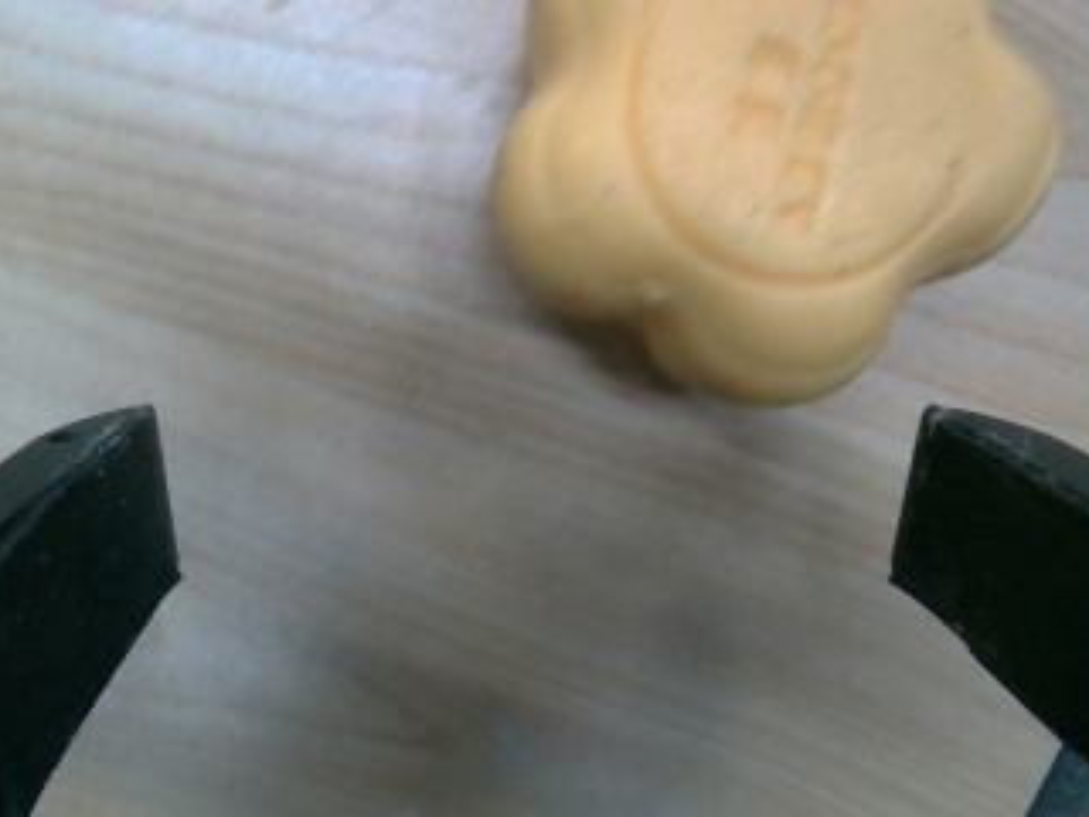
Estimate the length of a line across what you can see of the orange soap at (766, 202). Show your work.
Real size ≈ 6.4 cm
Edge pixels: (491, 202), (1043, 202)
Size in pixels = 1043 - 491 = 552 px
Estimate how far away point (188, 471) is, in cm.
11.5
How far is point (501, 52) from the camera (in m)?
0.108
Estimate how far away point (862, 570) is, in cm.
12.2
